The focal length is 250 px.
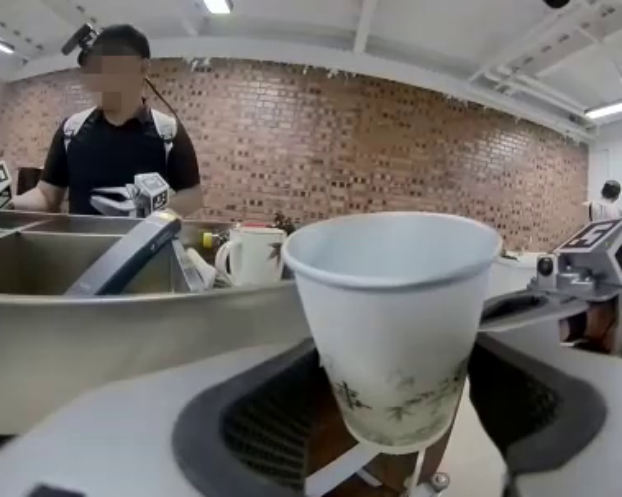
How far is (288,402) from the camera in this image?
3.00 inches

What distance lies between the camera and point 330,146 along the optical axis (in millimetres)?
2024

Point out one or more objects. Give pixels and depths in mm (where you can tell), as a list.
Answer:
- black shirt (115,156)
- white mug (246,255): 316 mm
- white paper cup (396,314): 57 mm

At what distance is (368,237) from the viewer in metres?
0.095

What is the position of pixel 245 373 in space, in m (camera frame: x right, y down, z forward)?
(-0.021, 0.037, 0.073)

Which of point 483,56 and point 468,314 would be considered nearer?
point 468,314

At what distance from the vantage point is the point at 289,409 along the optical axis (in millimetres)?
77

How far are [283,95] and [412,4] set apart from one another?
1311 millimetres

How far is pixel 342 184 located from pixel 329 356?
2087 mm

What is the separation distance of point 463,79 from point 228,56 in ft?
7.687

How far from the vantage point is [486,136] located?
6.553 ft

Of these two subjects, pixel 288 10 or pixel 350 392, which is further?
pixel 288 10

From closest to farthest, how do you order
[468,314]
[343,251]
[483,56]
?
1. [468,314]
2. [343,251]
3. [483,56]

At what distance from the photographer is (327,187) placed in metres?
2.066

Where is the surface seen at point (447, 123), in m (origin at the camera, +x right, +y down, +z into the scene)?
(1.293, -1.236, 1.990)

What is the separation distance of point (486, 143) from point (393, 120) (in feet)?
3.557

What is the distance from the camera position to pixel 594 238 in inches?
5.32

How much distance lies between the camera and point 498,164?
203.4 cm
